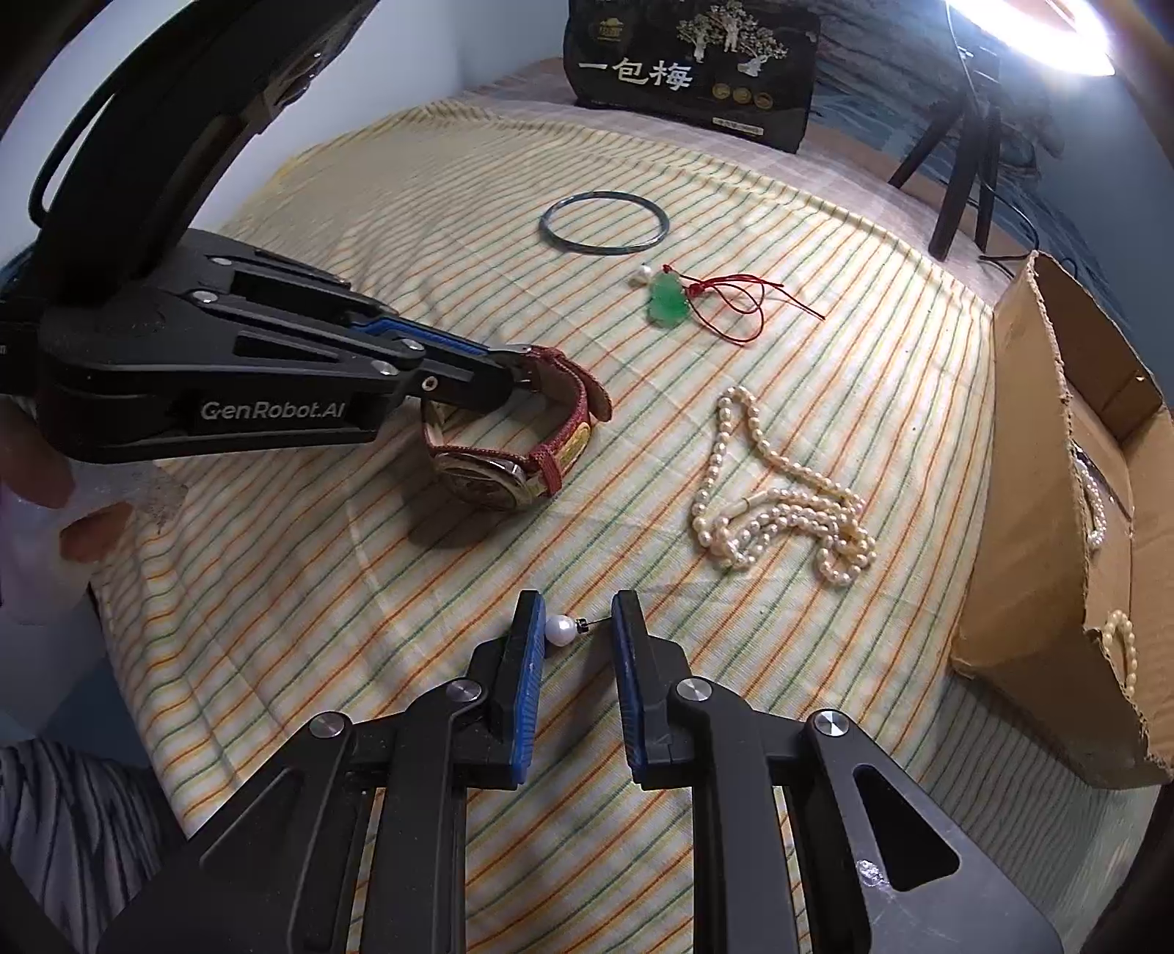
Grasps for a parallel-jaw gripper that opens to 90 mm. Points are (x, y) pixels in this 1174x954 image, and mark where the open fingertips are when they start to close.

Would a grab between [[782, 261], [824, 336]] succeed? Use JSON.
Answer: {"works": false, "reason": "misses"}

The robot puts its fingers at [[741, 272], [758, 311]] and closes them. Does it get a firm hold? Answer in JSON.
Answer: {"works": true}

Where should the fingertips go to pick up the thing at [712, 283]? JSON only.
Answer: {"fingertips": [[731, 270], [745, 310]]}

